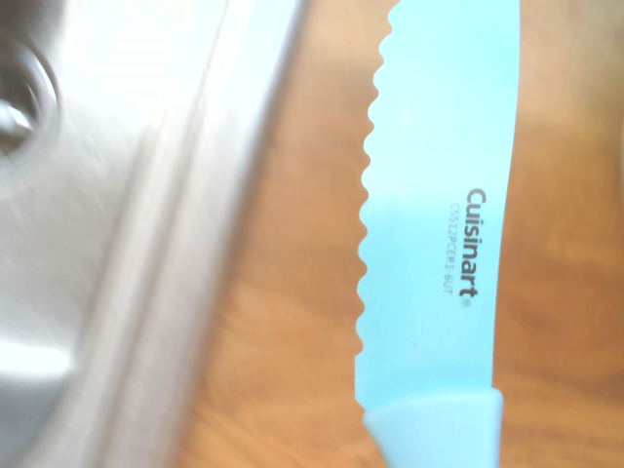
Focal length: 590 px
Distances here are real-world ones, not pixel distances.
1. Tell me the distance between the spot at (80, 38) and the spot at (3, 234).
8.4 centimetres
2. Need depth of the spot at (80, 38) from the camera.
24.2 centimetres
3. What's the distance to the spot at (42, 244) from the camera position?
23.4 centimetres
